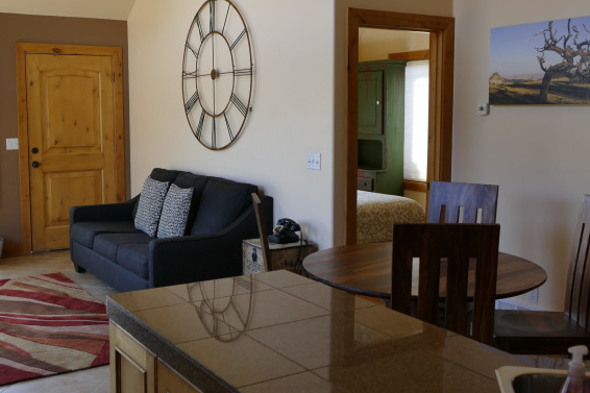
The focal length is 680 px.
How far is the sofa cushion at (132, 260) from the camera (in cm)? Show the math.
Edge pixels: (146, 242), (146, 279)
True span across the view ≈ 25.7 cm
Span in pixels = 279 − 242 = 37 px
Distance from the camera = focal length × true span ÷ span in pixels = 680 × 25.7 ÷ 37 = 472.3 cm
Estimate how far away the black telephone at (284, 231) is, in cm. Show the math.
Edge pixels: (267, 236), (301, 236)
True span across the view ≈ 21.4 cm
Span in pixels = 301 − 267 = 34 px
Distance from the camera = focal length × true span ÷ span in pixels = 680 × 21.4 ÷ 34 = 428.0 cm
